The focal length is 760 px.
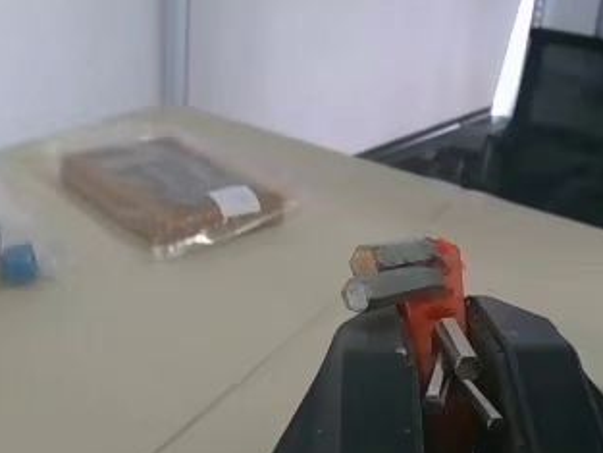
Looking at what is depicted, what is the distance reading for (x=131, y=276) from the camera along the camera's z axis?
0.544 m

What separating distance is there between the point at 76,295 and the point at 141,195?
0.116m

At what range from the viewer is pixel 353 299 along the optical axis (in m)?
0.097

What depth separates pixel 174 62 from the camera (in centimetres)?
113.9

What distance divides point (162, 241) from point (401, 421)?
20.26 inches

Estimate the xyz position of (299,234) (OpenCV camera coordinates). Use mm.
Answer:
(-1, 7, 640)

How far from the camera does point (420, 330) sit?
9.0 centimetres

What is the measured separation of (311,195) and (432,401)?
641 millimetres

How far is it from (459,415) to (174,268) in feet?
1.616

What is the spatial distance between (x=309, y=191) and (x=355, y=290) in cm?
63.5

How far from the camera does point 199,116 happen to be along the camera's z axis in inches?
34.12

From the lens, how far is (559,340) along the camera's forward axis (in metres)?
0.078

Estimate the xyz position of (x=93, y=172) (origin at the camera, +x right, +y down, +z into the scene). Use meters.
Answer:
(-0.168, -0.043, 0.637)

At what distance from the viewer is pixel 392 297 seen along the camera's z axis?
0.094m

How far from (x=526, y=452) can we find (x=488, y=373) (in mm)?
14

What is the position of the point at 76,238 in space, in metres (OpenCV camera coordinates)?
(-0.168, 0.009, 0.586)

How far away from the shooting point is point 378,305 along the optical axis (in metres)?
0.094

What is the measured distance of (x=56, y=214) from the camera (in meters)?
0.620
